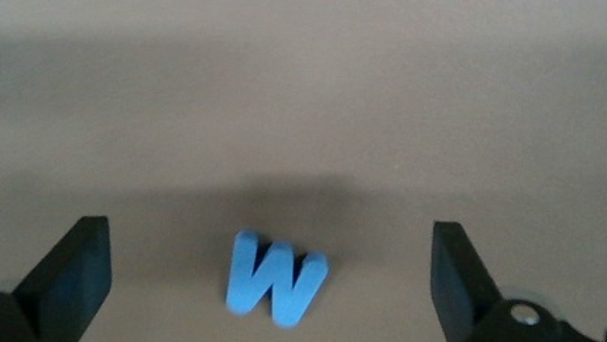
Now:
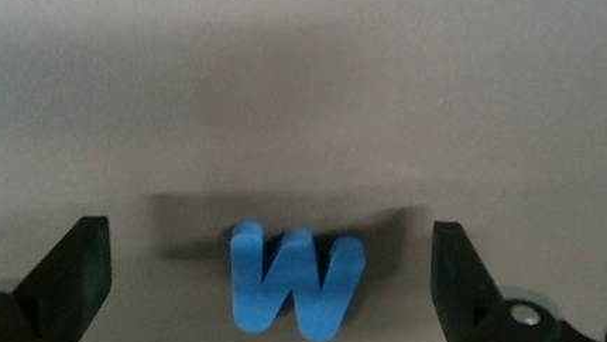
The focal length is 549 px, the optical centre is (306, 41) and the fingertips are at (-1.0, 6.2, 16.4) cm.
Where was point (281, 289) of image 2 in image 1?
[265, 283]
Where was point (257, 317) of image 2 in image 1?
[244, 302]
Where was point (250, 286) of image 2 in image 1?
[243, 277]
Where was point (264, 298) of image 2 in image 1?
[252, 288]
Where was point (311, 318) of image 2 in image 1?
[282, 308]
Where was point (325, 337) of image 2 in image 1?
[291, 322]
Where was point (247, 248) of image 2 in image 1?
[245, 250]
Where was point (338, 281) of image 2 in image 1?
[306, 283]
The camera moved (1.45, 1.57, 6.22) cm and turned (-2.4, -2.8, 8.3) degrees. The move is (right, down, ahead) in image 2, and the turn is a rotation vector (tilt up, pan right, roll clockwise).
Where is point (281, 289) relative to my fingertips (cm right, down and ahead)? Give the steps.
Match in image 1: (265, 283)
Lens distortion: small
Corrected for the turn = (265, 283) rotated by (2.4, 2.8, -8.3) degrees = (325, 257)
Disparity in x = 325 - 281 = 44 px
Pixels from centre = 325 - 306 = 19 px
Depth = (focal length * move right - pixels from centre * move ahead) / disparity = (549 * 1.45 - 19 * 6.22) / 44 = (796.05 - 118.18) / 44 = 677.87 / 44 = 15.4 cm
Right of the camera = (x - centre x) * depth / focal length = (281 - 306) * 15.4 / 549 = -0.7 cm
Down from the camera = (y - centre y) * depth / focal length = (289 - 41) * 15.4 / 549 = 7.0 cm
Offset = (right, down, depth) - fingertips = (-0.7, 7.0, 15.4) - (-1.0, 6.2, 16.4) = (0.3, 0.8, -1.0) cm
Between the fingers? yes
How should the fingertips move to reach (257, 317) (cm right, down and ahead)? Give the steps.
Match in image 1: (244, 302)
Lens distortion: small
Corrected for the turn = (244, 302) rotated by (2.4, 2.8, -8.3) degrees = (308, 278)
Disparity in x = 308 - 257 = 51 px
Pixels from centre = 308 - 306 = 2 px
Depth = (focal length * move right - pixels from centre * move ahead) / disparity = (549 * 1.45 - 2 * 6.22) / 51 = (796.05 - 12.44) / 51 = 783.61 / 51 = 15.4 cm
Right of the camera = (x - centre x) * depth / focal length = (257 - 306) * 15.4 / 549 = -1.4 cm
Down from the camera = (y - centre y) * depth / focal length = (317 - 41) * 15.4 / 549 = 7.7 cm
Offset = (right, down, depth) - fingertips = (-1.4, 7.7, 15.4) - (-1.0, 6.2, 16.4) = (-0.4, 1.5, -1.0) cm
Between the fingers? maybe
